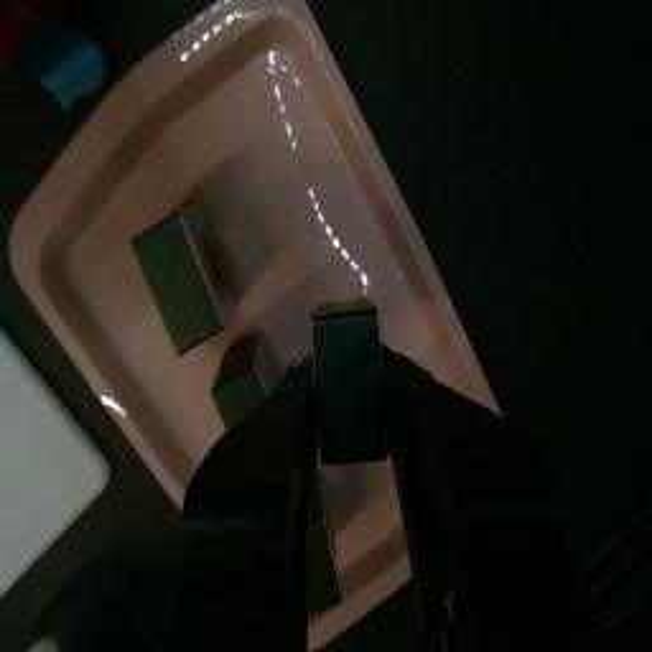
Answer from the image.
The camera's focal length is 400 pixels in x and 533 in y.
(1) Can you tell if the point at (393,177) is closer to the camera than the point at (375,515)?
Options: No | Yes
Solution: Yes
(2) Tell me the distance between the camera and the point at (388,319).
Options: 41.4 cm | 19.4 cm | 13.3 cm | 28.4 cm
Solution: 19.4 cm
(3) Could you work out the distance between the point at (388,319) and the point at (8,368)?
Options: 66.3 cm | 130.1 cm | 17.3 cm | 33.8 cm
Solution: 17.3 cm
(4) Checking: how far is the point at (393,177) from the point at (143,72)?
Options: 19.2 cm | 33.7 cm | 10.9 cm
Solution: 10.9 cm
